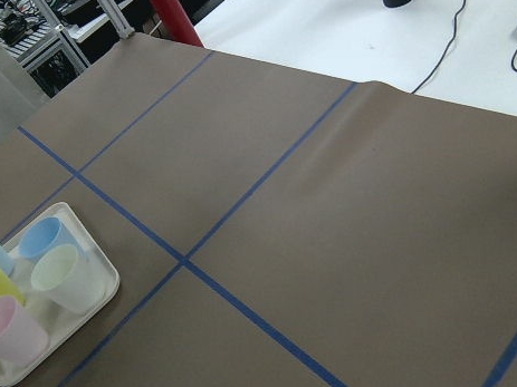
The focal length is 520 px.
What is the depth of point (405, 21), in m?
1.078
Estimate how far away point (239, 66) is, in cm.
103.8
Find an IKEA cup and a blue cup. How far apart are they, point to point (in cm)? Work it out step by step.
IKEA cup: at (63, 276), depth ≈ 73.8 cm
Blue cup: at (47, 233), depth ≈ 80.1 cm
Offset across the image ≈ 6.9 cm
Depth offset = 80.1 - 73.8 = 6.3 cm
Total distance = sqrt(offset across the image^2 + depth offset^2) = sqrt(6.9^2 + 6.3^2) = 9.3 cm
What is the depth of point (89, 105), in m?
1.223
